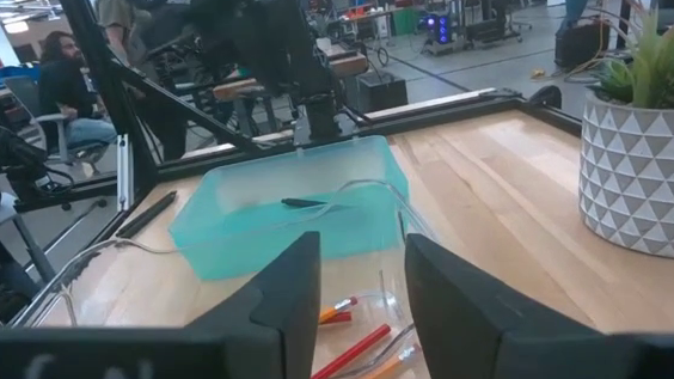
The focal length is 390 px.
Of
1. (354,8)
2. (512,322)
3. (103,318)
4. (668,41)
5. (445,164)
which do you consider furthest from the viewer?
(354,8)

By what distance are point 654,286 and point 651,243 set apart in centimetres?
4.5

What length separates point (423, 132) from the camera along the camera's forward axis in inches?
29.13

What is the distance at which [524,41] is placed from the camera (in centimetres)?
467.6

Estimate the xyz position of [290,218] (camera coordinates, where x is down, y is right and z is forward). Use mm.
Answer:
(39, -62, 520)

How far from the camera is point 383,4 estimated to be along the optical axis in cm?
436.1

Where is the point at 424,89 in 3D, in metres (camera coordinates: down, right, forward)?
(-0.908, 0.792, 3.540)

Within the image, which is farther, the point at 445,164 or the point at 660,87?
the point at 445,164

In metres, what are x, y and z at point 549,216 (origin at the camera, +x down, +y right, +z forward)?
(0.029, 0.223, 0.410)

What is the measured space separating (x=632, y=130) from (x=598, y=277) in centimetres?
12.0

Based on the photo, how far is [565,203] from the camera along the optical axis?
428 millimetres

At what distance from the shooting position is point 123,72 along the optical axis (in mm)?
680

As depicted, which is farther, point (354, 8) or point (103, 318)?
point (354, 8)

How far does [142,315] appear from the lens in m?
0.38

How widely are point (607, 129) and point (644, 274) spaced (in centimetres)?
12.1

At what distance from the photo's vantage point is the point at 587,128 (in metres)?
0.36

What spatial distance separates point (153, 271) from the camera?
45.4cm

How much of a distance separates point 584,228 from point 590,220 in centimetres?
1.2

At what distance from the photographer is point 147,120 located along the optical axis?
737mm

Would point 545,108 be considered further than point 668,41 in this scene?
Yes

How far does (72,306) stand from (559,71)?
394.0cm

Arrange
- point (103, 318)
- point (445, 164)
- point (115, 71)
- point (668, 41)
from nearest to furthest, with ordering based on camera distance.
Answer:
point (668, 41)
point (103, 318)
point (445, 164)
point (115, 71)

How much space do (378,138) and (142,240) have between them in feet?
1.19
